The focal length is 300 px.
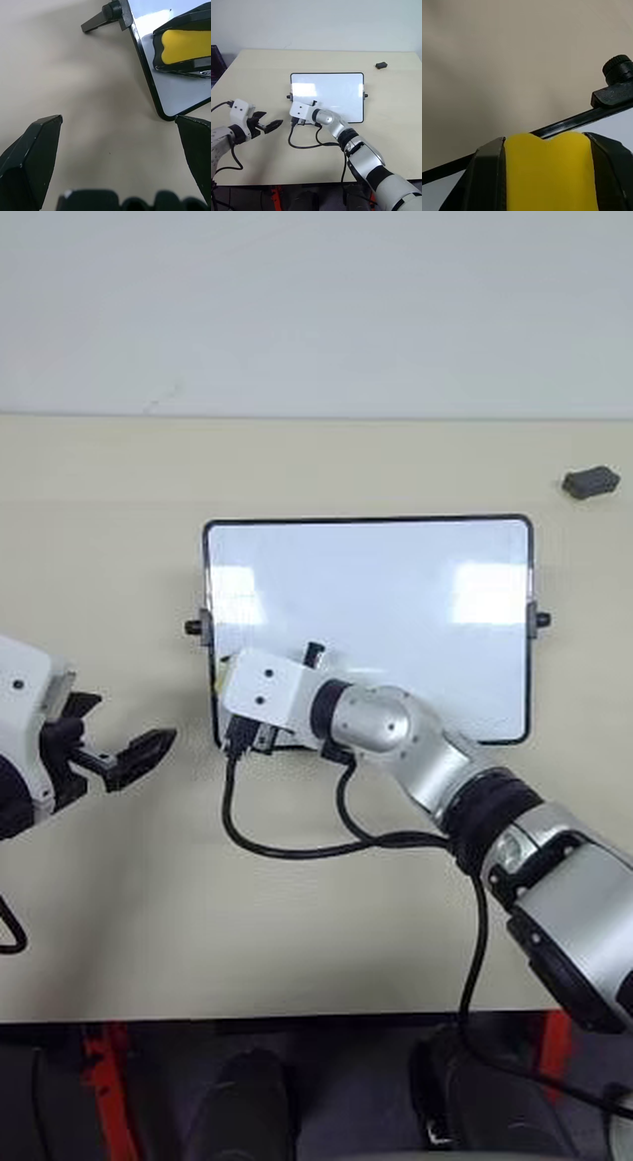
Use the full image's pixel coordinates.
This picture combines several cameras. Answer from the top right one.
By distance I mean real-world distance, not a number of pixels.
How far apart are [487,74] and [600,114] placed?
0.379 ft

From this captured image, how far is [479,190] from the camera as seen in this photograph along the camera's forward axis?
70mm

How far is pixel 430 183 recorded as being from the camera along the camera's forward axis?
11.0 cm

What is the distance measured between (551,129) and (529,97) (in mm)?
115

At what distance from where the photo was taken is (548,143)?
3.79 inches

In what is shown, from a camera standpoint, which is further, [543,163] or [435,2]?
[435,2]

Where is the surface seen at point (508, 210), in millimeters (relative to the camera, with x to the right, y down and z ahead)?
(-5, 28, 79)

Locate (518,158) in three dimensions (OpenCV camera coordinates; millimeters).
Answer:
(-3, 16, 92)

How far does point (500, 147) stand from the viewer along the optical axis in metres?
0.092

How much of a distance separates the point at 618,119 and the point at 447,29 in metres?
0.148

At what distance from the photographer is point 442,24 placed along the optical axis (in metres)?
0.220

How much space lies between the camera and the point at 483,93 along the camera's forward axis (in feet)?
0.685

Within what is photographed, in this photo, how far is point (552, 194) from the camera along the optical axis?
84mm

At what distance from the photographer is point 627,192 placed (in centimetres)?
6.9

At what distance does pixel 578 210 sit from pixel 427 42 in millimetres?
160

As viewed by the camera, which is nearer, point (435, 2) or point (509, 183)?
point (509, 183)

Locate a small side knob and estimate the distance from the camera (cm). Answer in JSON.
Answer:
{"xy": [620, 70], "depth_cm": 13.0}

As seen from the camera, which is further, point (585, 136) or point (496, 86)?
point (496, 86)
